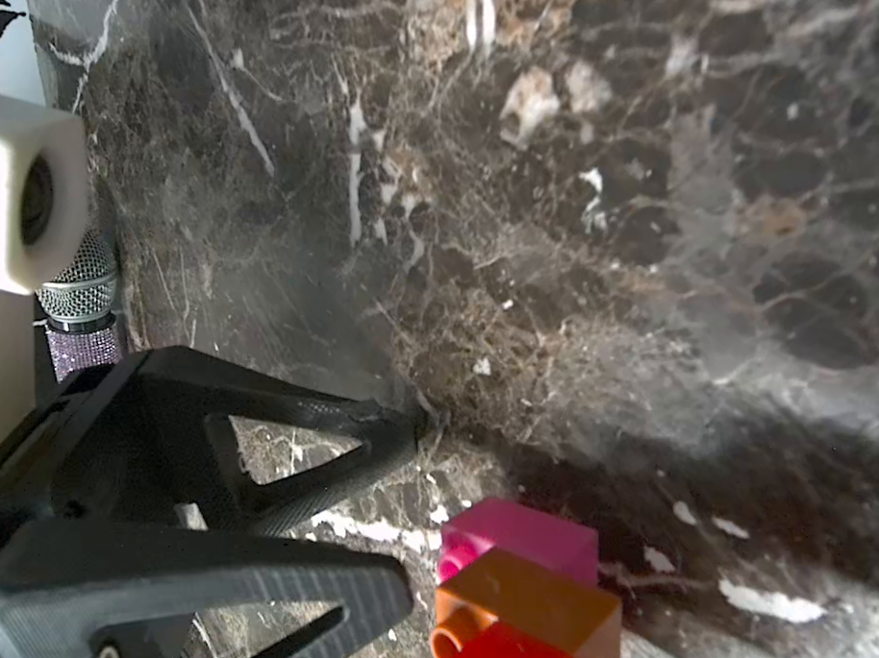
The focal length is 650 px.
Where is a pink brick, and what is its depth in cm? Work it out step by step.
Position in the image: (504, 523)
Endpoints: (442, 539), (597, 543)
Apparent span = sqrt((597 - 442)^2 + (543 - 539)^2) = 155 px
Real span ≈ 3.5 cm
Depth = focal length * real span / apparent span = 650 * 3.5 / 155 = 14.7 cm
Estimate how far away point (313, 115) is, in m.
0.20
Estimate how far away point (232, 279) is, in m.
0.28
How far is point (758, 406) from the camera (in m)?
0.11
